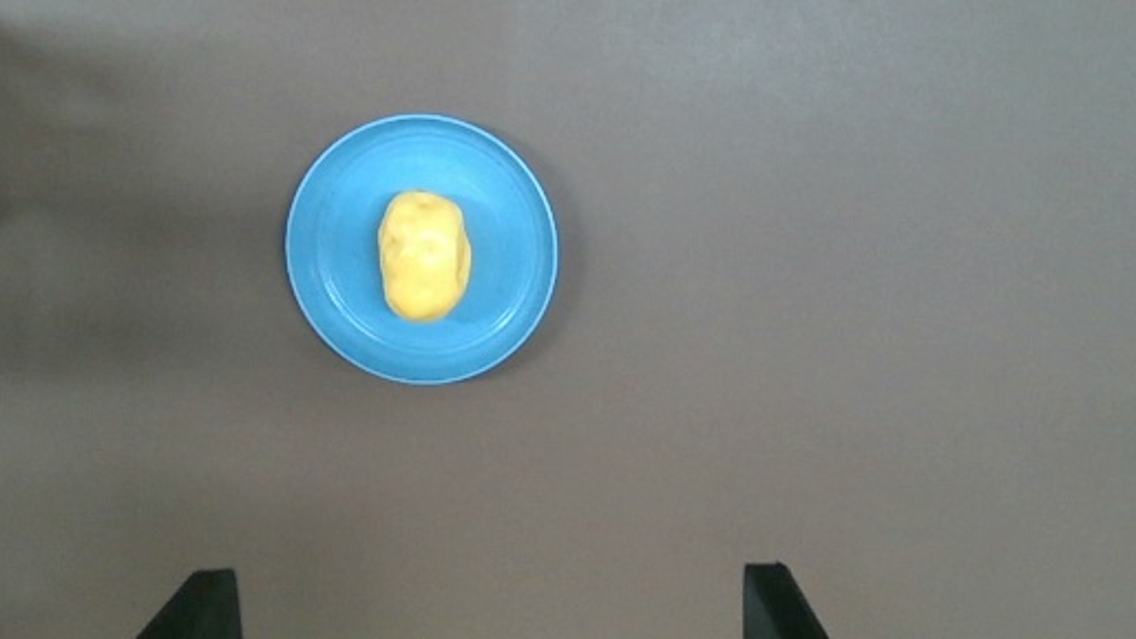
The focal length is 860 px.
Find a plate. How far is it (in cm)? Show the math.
Position in the image: (407, 153)
Edges: (286, 249), (558, 249)
Size in pixels = 558 − 286 = 272 px
Real size ≈ 20.0 cm
Depth = focal length × real size ÷ size in pixels = 860 × 20.0 ÷ 272 = 63.2 cm
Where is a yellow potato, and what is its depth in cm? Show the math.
Position in the image: (423, 242)
Edges: (424, 193), (424, 321)
Size in pixels = 321 − 193 = 128 px
Real size ≈ 9.0 cm
Depth = focal length × real size ÷ size in pixels = 860 × 9.0 ÷ 128 = 60.5 cm
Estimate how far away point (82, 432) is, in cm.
68.0
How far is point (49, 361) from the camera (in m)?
0.670
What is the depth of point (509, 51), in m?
0.615
